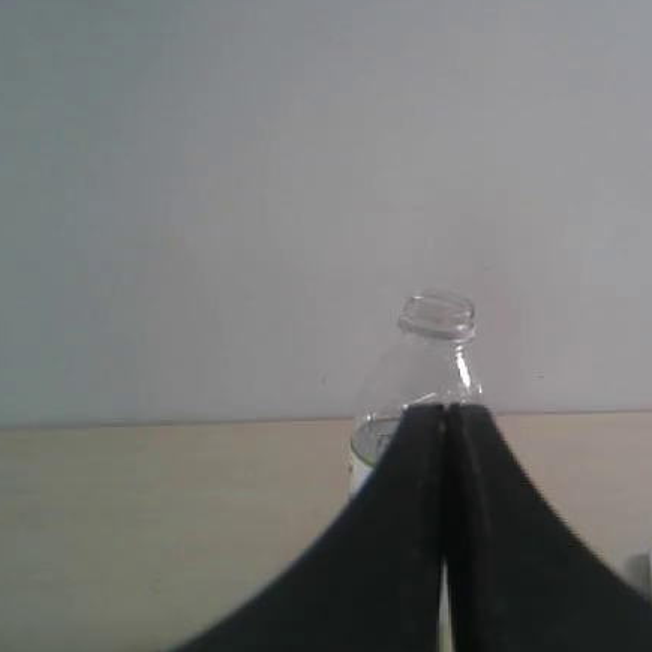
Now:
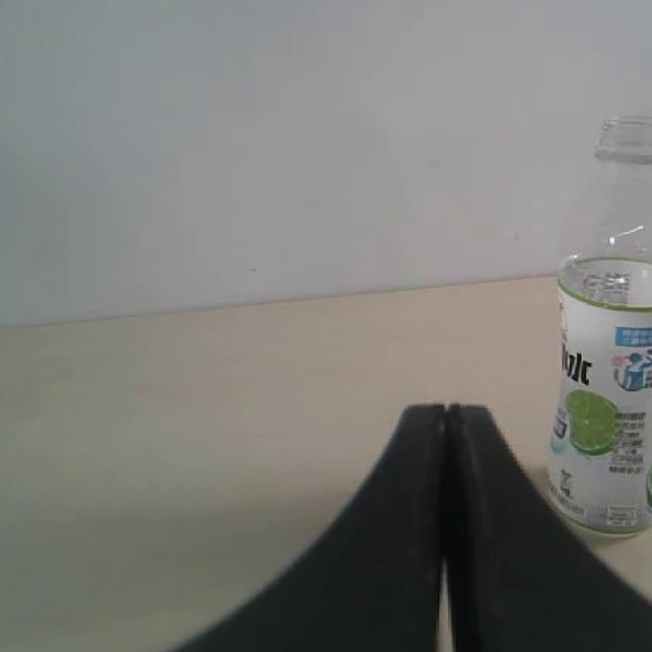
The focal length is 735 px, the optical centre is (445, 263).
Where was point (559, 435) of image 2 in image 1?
hidden
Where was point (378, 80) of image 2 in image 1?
[202, 210]
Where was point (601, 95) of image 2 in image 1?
[421, 251]
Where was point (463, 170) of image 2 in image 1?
[280, 307]
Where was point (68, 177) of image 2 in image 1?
out of view
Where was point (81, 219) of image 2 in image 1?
out of view
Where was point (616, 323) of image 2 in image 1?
hidden
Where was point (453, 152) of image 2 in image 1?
[271, 288]
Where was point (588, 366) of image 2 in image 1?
hidden
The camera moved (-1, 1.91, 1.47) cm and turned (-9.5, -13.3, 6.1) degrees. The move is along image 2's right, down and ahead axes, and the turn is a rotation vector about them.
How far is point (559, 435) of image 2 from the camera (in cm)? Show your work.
Match in image 1: hidden, so can't triangulate
Depth ≈ 39.8 cm
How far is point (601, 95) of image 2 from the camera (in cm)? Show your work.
Match in image 1: (421, 251)
Lens distortion: small
With the camera's turn undone = (421, 251) rotated by (9.5, 13.3, -6.1) degrees = (587, 119)
Shift in y = 119 - 95 = 24 px
Pixels from centre = 119 - 263 = -144 px
Depth = (focal length × move down - pixels from centre × move ahead) / shift = (735 × 1.91 - (-144) × 1.47) / 24 = (1403.85 - (-211.68)) / 24 = 1615.53 / 24 = 67.3 cm
